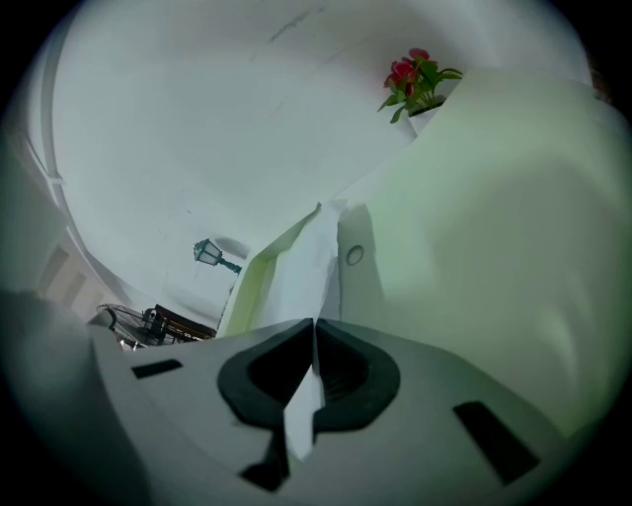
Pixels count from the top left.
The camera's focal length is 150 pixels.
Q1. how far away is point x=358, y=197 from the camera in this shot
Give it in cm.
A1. From the lens, point x=358, y=197 is about 25.5 centimetres away.

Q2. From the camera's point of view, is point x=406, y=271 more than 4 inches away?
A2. yes

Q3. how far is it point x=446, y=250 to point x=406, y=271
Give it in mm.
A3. distance from point x=446, y=250 to point x=406, y=271 is roughly 42 millimetres

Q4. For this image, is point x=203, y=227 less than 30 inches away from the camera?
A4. yes

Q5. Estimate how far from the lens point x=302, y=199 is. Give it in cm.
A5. The distance from the camera to point x=302, y=199 is 32.9 centimetres.

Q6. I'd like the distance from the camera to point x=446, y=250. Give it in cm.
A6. From where the picture was taken, point x=446, y=250 is about 10.6 centimetres away.

